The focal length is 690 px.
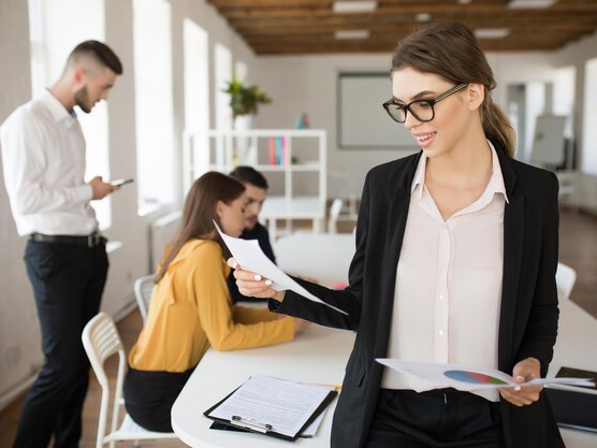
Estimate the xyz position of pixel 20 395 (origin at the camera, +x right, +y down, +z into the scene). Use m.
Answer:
(-1.47, 0.91, 3.65)

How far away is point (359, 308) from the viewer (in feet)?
4.95

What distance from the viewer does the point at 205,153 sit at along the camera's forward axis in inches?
366

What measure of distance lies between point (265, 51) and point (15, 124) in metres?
11.9

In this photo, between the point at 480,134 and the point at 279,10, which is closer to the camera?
the point at 480,134

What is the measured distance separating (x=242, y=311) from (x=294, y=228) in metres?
8.19

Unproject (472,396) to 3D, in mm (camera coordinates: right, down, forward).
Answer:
(358, 354, 1401)

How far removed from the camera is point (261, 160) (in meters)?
15.0

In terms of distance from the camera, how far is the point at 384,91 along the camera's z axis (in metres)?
14.8

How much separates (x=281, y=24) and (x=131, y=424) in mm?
9466

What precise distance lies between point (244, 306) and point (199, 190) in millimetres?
532

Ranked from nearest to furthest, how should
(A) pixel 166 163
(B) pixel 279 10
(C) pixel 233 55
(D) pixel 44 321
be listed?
1. (D) pixel 44 321
2. (A) pixel 166 163
3. (B) pixel 279 10
4. (C) pixel 233 55

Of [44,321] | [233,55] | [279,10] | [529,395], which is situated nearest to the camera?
[529,395]

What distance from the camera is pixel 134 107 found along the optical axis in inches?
231

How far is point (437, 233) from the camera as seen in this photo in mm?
1435

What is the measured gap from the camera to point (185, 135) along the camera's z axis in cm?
676

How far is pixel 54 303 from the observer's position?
9.01 ft

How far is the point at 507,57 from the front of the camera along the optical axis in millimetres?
14557

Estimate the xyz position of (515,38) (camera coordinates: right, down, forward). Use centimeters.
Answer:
(405, -346, 1273)

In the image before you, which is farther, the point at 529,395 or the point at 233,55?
the point at 233,55

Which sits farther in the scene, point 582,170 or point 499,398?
point 582,170

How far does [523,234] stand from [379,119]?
13.6 m

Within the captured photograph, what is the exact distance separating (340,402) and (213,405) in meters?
0.38
